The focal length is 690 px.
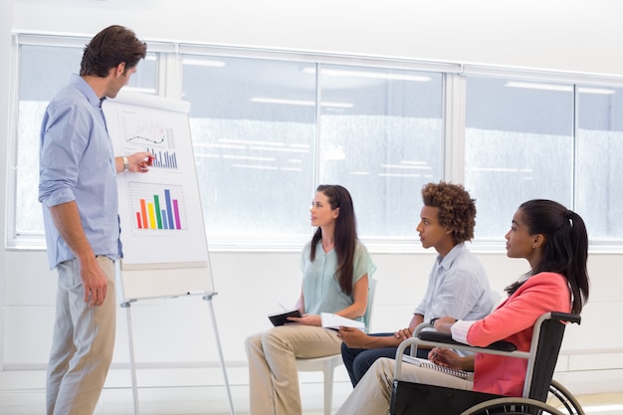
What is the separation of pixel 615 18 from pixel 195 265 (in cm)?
330

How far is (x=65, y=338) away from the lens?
8.11ft

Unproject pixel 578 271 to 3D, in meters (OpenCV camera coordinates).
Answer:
(0.85, 0.20, 2.18)

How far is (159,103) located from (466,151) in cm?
218

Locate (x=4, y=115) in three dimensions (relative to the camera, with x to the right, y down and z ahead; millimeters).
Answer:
(-1656, -494, 3695)

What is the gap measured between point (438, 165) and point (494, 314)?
8.30 ft

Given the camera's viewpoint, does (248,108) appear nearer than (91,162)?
No

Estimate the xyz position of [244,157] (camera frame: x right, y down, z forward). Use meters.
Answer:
(-0.41, -0.31, 4.23)

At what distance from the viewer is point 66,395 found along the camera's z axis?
2350 millimetres

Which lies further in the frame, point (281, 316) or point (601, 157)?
point (601, 157)

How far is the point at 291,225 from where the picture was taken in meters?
4.32

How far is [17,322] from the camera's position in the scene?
3.78m

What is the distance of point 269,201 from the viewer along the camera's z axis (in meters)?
4.28

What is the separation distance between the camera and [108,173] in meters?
2.47

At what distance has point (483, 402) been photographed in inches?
80.7

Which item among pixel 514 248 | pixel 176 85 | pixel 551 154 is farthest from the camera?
pixel 551 154

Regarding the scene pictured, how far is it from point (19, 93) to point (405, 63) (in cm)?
234

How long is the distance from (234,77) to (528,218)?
2421mm

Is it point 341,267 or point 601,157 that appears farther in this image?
point 601,157

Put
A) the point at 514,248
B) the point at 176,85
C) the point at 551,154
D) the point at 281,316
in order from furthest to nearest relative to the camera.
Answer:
the point at 551,154, the point at 176,85, the point at 281,316, the point at 514,248

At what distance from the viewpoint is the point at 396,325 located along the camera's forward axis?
427 centimetres

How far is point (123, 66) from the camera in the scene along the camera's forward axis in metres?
2.52

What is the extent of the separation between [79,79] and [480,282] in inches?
65.8
